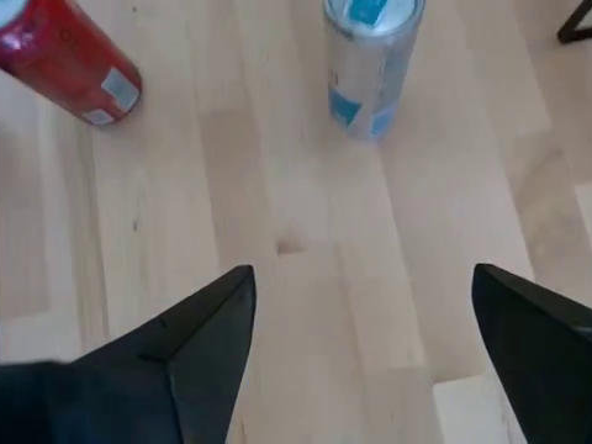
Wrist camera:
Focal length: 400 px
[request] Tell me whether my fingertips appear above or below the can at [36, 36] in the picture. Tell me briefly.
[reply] The fingertips appear below the can at [36, 36] in the picture.
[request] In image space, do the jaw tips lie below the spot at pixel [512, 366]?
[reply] No.
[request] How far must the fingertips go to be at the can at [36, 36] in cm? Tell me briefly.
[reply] Something like 25.5 cm.
